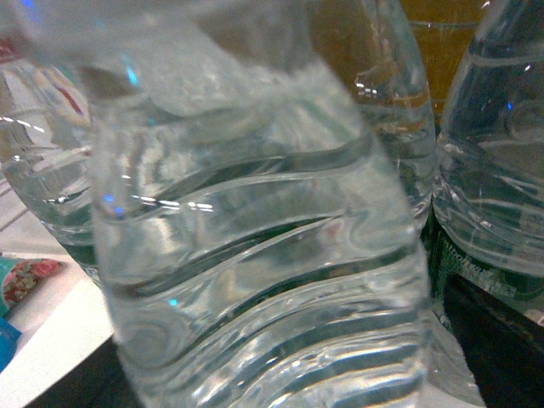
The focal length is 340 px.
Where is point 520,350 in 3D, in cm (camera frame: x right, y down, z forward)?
(5.2, 3.0, 7.3)

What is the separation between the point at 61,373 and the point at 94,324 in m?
0.04

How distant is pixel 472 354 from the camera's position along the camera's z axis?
8.8 cm

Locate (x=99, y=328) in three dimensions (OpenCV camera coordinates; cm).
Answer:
(-14.6, 9.6, 27.8)

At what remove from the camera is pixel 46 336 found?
0.28 metres

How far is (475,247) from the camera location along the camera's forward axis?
0.330 ft

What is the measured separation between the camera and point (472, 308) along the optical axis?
0.09m

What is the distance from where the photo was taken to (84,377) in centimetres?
6.5

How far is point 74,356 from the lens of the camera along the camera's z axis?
0.26 m

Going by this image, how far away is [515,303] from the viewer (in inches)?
4.34

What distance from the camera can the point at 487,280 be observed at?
10.7 centimetres

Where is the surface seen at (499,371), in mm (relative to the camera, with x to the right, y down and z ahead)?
(52, 38, 80)

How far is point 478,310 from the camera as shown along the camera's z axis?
8.4cm
